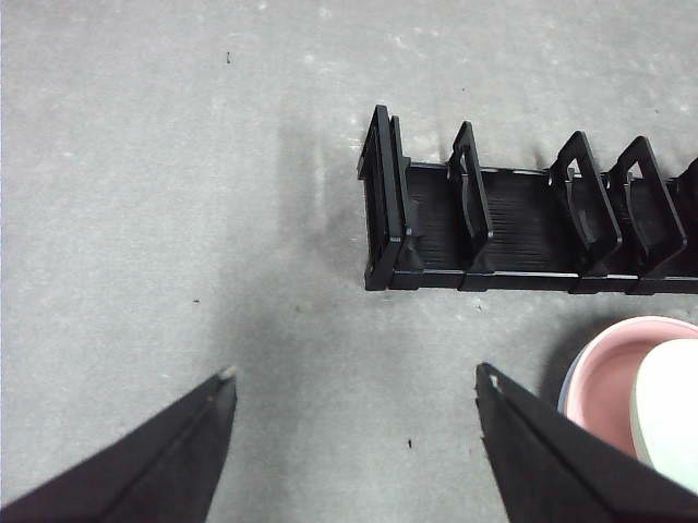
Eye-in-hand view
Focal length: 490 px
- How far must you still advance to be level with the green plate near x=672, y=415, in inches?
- Approx. 6.5 inches.
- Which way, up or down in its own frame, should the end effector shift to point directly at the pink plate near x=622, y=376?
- Down.
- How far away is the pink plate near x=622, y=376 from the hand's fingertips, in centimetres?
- Approx. 32.8 centimetres.
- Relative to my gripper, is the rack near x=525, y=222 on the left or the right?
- Right.
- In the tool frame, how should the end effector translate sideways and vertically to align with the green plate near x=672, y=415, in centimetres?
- Right 20.5 centimetres, down 13.8 centimetres.
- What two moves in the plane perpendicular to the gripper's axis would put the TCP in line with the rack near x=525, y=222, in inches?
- Right 5.8 inches, down 1.9 inches.
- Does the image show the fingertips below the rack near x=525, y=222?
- Yes.
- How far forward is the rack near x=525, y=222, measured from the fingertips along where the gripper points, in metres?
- Approx. 0.316 metres.
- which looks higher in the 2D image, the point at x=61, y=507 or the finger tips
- The finger tips.
